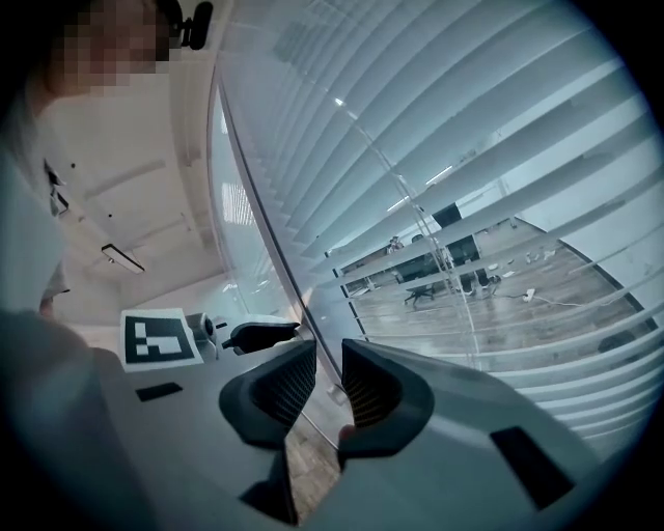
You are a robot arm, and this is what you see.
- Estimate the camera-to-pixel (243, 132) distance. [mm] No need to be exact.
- 223 mm
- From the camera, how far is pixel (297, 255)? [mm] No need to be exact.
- 207 mm
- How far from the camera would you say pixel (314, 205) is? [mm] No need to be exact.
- 167 mm
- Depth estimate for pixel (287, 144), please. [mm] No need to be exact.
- 168 mm
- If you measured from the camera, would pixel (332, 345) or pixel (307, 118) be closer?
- pixel (307, 118)
